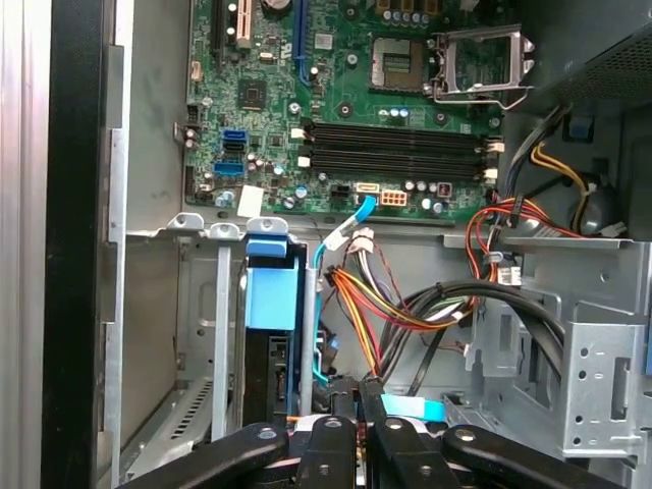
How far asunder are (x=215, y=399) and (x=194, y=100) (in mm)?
230

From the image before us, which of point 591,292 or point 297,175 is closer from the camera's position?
point 591,292

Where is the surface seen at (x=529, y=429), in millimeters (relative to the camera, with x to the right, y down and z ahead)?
(137, 121, 268)

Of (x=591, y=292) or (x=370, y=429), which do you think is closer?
(x=370, y=429)

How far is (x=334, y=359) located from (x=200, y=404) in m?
0.115

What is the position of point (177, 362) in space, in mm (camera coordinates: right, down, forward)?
(-120, 91, 325)

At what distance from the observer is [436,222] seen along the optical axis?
334 mm

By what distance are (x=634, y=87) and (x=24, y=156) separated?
45.8cm

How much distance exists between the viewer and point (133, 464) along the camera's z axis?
0.638 ft

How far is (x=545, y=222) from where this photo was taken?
288mm

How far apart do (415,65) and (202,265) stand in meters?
0.234

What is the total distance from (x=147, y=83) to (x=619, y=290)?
0.277 m

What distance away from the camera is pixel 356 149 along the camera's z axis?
31.4 cm

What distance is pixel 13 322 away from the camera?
326mm

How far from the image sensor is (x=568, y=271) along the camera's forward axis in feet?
0.772

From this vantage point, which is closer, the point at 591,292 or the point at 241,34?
the point at 591,292

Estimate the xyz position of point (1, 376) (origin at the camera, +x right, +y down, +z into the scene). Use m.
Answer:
(-0.266, 0.104, 0.327)

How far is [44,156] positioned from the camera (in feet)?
1.057

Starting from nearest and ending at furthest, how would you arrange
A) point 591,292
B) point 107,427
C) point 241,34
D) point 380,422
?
point 380,422 < point 107,427 < point 591,292 < point 241,34

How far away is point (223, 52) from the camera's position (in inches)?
12.18

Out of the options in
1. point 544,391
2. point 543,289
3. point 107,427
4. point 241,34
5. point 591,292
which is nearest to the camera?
point 107,427

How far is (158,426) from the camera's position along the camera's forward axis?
9.55 inches

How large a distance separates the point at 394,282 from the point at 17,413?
1.083ft
